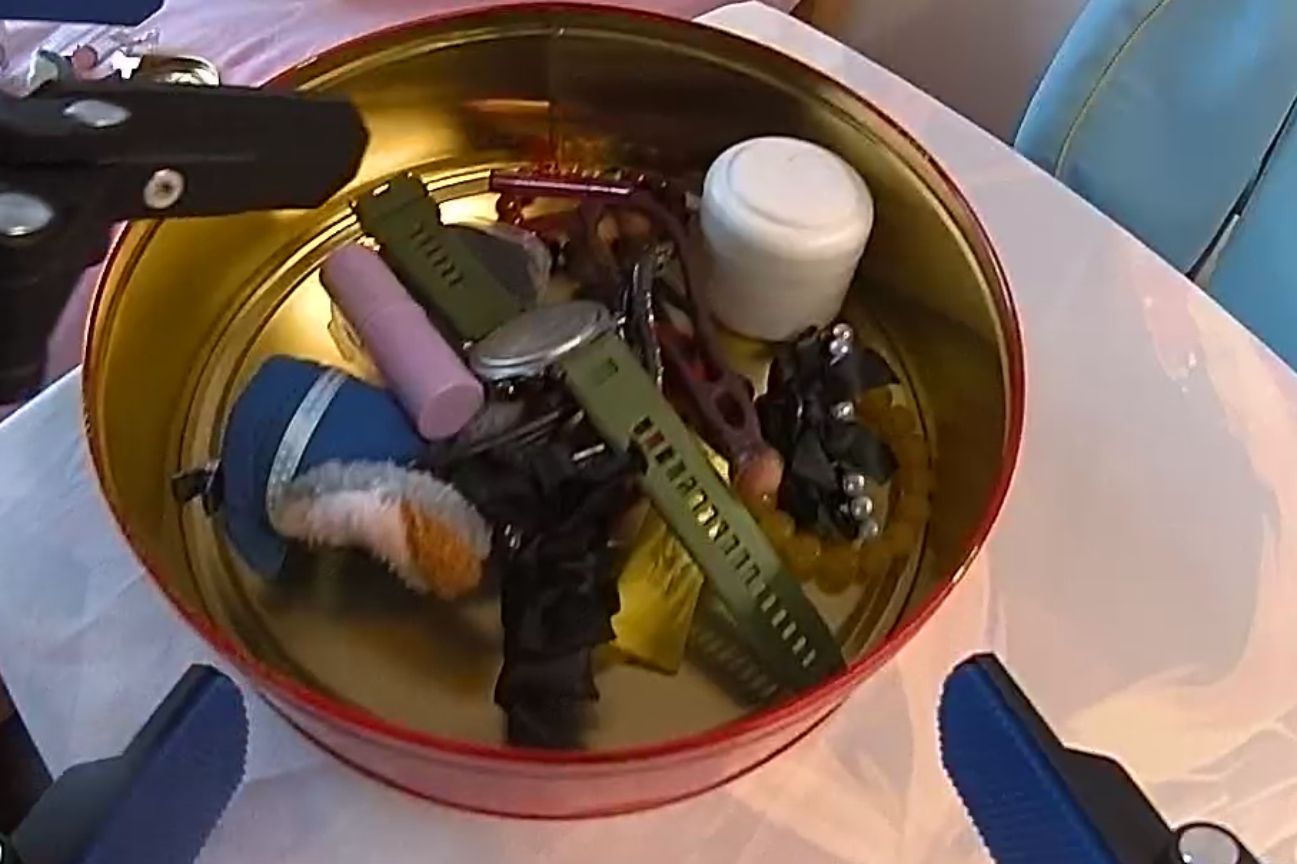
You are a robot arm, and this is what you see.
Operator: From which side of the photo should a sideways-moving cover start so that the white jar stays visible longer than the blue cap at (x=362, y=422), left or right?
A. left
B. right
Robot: A
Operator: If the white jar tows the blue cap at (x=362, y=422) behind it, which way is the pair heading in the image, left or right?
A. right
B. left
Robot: A
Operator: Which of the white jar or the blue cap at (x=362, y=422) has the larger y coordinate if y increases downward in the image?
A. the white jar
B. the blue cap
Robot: B
